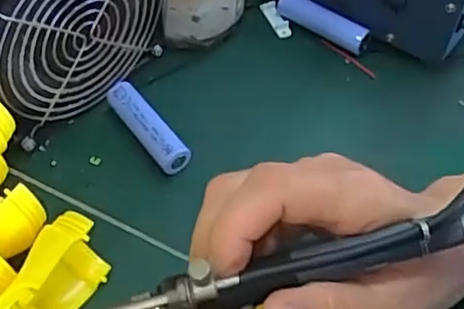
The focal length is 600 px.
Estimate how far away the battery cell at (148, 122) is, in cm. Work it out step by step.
Endpoints: (112, 87), (183, 168)
Real size ≈ 6.4 cm
Apparent size = √((183 - 112)² + (168 - 87)²) = 108 px
Depth = focal length · real size / apparent size = 600 · 6.4 / 108 = 35.6 cm
